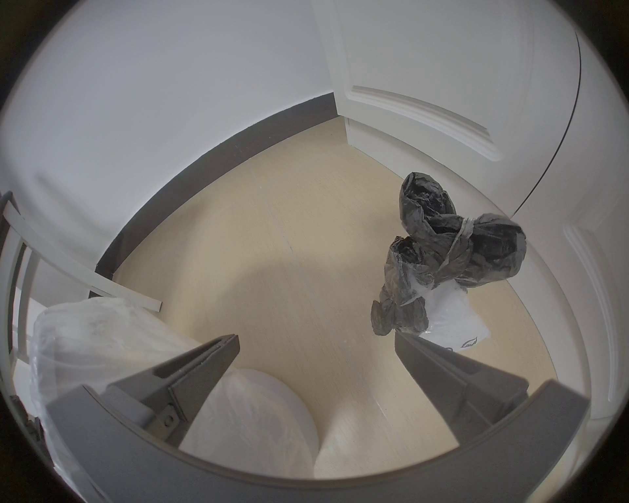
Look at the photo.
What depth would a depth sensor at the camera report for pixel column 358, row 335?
About 0.202 metres from the camera.

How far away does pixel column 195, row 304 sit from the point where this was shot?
0.285 metres.

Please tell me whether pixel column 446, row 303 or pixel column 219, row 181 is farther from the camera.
Pixel column 219, row 181 is the farther one.

